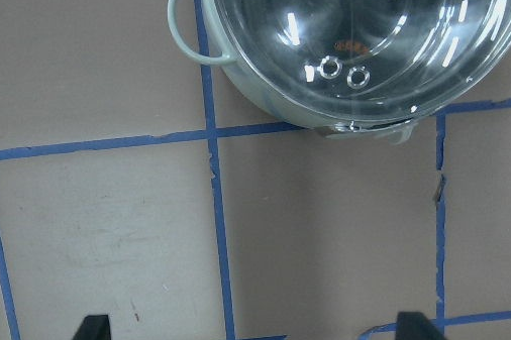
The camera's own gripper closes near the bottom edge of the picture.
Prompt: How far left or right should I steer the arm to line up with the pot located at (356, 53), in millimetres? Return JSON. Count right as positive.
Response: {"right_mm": 109}

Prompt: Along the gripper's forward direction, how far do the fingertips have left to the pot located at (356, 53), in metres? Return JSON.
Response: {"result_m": 0.310}

